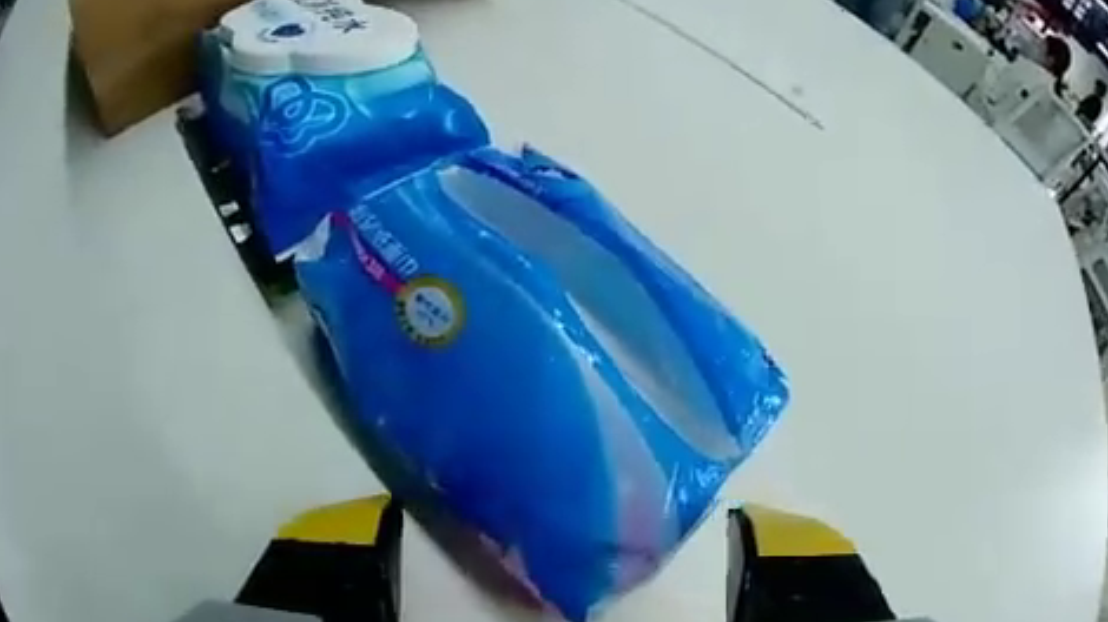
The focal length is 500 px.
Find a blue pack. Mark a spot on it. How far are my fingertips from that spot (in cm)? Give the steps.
Where the fingertips would meet: pixel (607, 479), depth ~ 12.8 cm
Blue pack: pixel (545, 371), depth ~ 10.8 cm
Forward = object depth - fingertip depth = 10.8 - 12.8 = -2.0 cm
Right of the fingertips ~ -1.6 cm
Down from the fingertips ~ -3.5 cm
Total distance = sqrt(forward**2 + right**2 + down**2) = sqrt((-2.0)**2 + (-1.6)**2 + (-3.5)**2) = 4.3 cm
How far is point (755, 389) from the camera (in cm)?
11.9
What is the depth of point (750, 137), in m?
0.31
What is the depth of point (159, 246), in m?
0.16
